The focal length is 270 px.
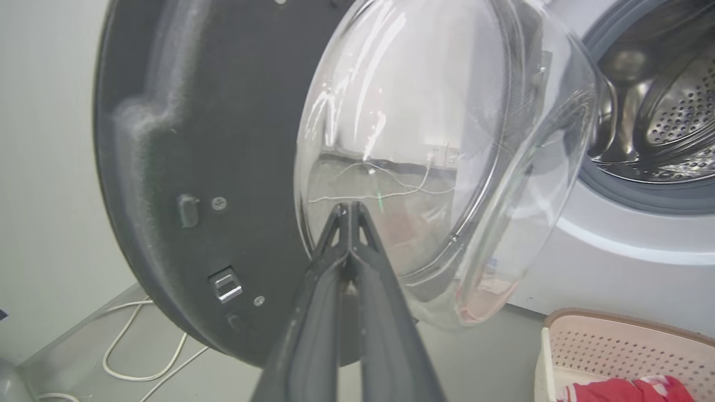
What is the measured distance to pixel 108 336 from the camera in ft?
2.365

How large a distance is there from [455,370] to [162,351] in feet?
2.229

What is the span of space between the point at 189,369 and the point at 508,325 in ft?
2.361

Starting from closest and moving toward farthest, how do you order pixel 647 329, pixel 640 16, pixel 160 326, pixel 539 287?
pixel 640 16
pixel 647 329
pixel 539 287
pixel 160 326

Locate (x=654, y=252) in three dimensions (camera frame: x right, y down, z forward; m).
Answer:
(0.493, 0.095, 0.423)

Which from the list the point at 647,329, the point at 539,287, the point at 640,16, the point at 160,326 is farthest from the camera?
the point at 160,326

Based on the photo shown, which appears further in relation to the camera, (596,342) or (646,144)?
(646,144)

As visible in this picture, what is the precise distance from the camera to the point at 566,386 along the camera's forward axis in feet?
1.515

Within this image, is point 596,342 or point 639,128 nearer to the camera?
point 596,342

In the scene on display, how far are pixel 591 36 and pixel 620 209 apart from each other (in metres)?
0.274

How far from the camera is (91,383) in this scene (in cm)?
60.4

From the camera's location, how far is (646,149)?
2.135ft

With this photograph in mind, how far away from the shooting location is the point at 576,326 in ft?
1.515

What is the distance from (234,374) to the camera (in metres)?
0.587

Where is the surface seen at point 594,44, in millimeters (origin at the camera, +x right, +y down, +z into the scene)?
(322, -200, 350)

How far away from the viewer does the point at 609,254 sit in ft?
1.479

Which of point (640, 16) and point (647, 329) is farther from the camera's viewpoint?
point (647, 329)

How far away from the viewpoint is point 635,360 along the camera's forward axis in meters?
0.444

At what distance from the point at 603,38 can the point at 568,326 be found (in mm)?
456

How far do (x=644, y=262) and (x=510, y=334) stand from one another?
0.931 feet

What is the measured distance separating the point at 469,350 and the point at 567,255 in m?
0.274

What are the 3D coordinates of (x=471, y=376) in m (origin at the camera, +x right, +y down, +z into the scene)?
(0.230, 0.358, 0.527)

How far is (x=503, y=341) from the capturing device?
0.571 meters
